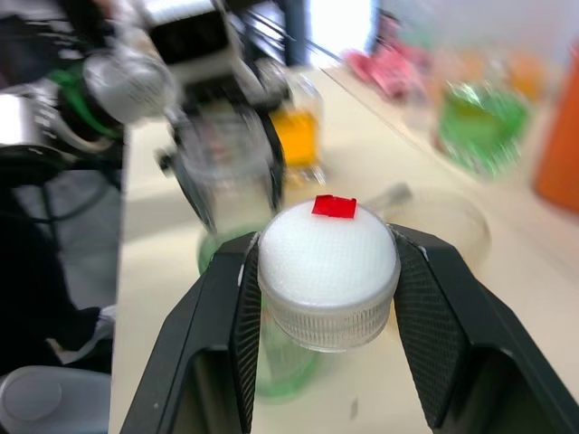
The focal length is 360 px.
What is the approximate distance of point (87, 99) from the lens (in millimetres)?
278

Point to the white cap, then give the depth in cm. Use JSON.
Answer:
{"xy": [327, 272], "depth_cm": 8.4}

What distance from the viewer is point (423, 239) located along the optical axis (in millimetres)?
82

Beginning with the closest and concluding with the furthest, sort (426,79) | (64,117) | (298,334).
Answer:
(298,334) < (64,117) < (426,79)

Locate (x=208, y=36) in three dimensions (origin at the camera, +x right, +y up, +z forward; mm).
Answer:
(-46, 100, 201)

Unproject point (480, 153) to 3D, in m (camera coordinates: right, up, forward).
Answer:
(0.224, 0.070, 0.415)

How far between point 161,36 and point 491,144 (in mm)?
368

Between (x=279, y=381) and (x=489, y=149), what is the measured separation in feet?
1.14

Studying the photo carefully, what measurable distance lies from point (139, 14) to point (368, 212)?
0.605ft

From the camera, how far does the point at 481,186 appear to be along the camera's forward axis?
40.6 centimetres

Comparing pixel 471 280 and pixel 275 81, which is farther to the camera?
pixel 275 81

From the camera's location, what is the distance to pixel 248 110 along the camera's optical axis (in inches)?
8.34

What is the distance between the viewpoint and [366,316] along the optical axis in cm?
8.2

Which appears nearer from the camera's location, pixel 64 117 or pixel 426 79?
pixel 64 117

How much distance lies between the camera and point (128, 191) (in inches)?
17.34

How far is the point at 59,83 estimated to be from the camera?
0.28 meters

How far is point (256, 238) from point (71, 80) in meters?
0.27

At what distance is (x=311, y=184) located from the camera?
0.43 meters
